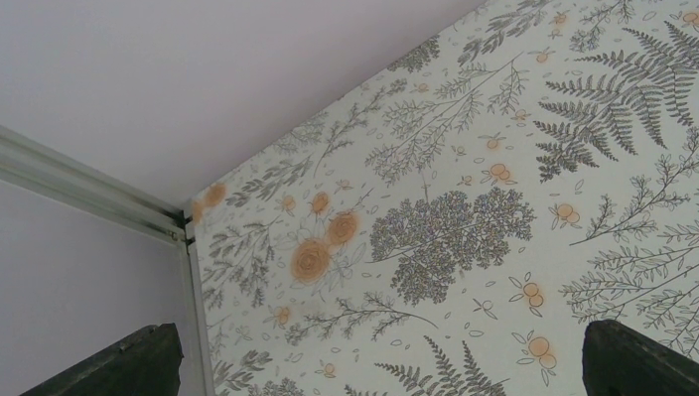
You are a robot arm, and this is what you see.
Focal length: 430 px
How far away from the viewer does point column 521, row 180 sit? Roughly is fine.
0.32 meters

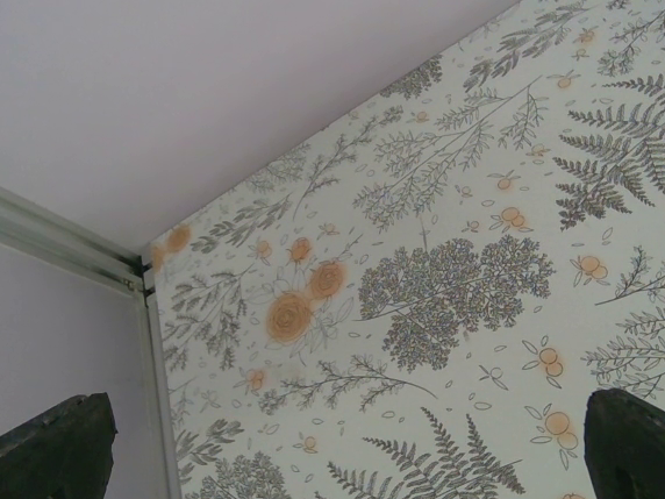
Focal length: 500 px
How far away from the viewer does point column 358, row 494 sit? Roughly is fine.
0.31 meters

